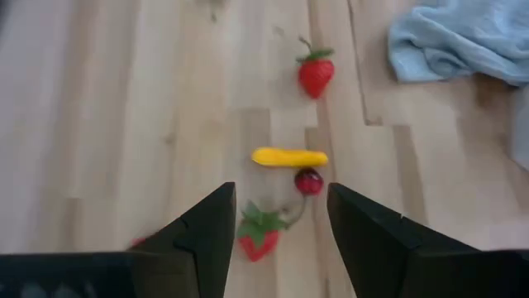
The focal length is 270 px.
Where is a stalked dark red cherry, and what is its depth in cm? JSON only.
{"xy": [307, 180], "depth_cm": 22.0}
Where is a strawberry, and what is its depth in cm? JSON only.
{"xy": [316, 69], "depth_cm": 23.2}
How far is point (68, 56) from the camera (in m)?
0.27
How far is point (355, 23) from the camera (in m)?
0.28
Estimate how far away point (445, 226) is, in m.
0.23
